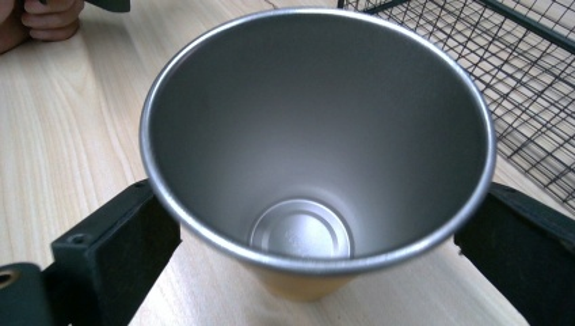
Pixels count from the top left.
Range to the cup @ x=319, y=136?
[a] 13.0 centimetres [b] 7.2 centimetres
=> [a] 13.0 centimetres
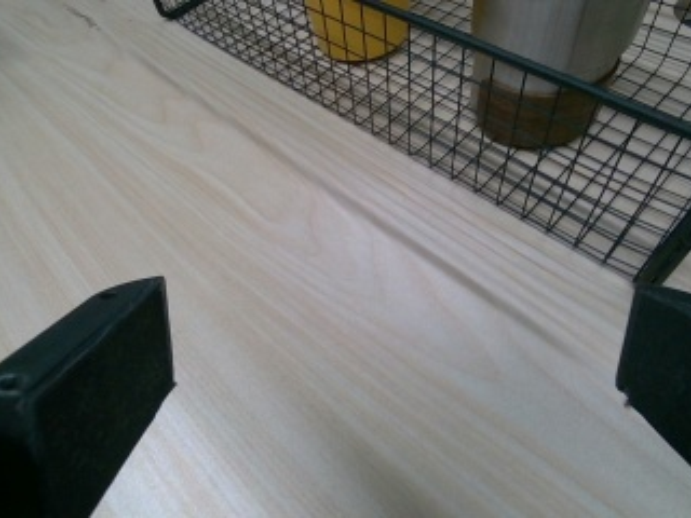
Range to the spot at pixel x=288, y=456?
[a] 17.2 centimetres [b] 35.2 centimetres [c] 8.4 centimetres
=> [a] 17.2 centimetres
